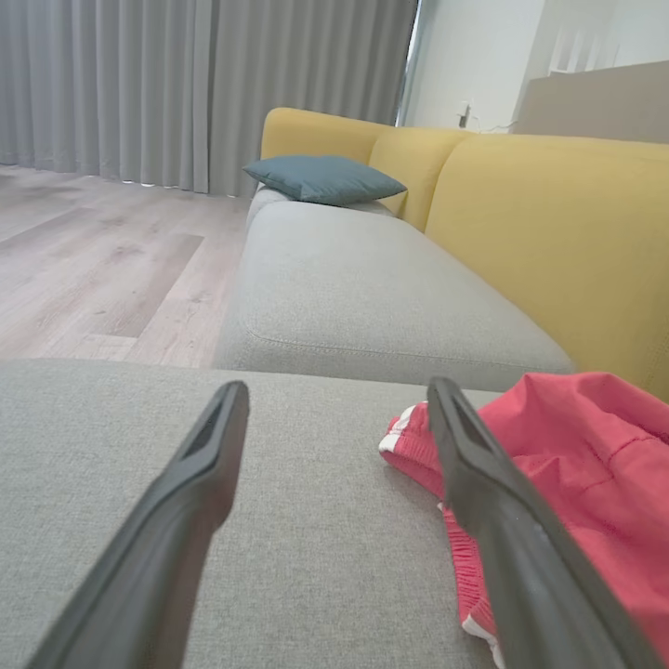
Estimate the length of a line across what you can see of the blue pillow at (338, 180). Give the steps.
Physical size ≈ 54.0 cm
Opposite edges: (257, 180), (396, 180)
Apparent size = 396 - 257 = 139 px
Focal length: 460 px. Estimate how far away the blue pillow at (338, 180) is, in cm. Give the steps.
Depth = focal length · physical size / apparent size = 460 · 54.0 / 139 = 178.7 cm
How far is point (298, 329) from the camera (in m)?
0.636
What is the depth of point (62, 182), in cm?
299.9
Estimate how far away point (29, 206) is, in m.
2.325
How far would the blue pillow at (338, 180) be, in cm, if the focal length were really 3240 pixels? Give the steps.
Depth = focal length · physical size / apparent size = 3240 · 54.0 / 139 = 1258.7 cm
